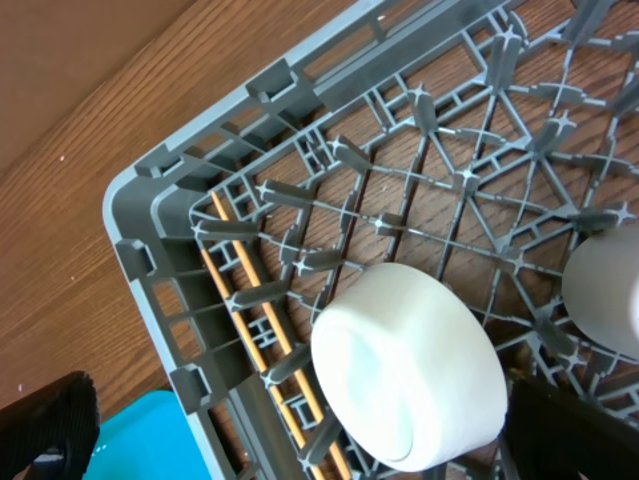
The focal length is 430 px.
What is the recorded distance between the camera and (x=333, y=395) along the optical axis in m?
0.26

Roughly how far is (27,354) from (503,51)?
0.52 meters

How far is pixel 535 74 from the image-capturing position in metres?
0.29

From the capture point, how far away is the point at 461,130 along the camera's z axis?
0.30 metres

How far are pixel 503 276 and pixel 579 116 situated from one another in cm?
11.4

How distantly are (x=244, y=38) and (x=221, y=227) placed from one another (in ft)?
0.57

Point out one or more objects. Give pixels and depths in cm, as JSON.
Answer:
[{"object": "bowl", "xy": [404, 367], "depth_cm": 20.6}, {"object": "chopsticks", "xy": [284, 342], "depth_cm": 33.2}]

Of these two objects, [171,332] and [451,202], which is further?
[451,202]

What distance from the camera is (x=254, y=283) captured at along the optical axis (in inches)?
13.26

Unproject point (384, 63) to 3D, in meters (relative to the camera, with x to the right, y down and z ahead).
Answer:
(0.043, -0.119, 0.291)

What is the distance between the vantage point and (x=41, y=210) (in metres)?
0.44

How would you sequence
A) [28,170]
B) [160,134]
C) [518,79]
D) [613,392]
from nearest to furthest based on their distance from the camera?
[613,392] < [518,79] < [160,134] < [28,170]

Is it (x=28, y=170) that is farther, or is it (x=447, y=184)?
(x=28, y=170)

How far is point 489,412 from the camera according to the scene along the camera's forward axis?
21.6 centimetres

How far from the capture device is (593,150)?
28.3 cm

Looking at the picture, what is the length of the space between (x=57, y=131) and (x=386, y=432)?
1.402 feet

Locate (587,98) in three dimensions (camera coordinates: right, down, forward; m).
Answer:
(0.172, -0.091, 0.282)

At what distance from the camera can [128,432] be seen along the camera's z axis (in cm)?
40.4
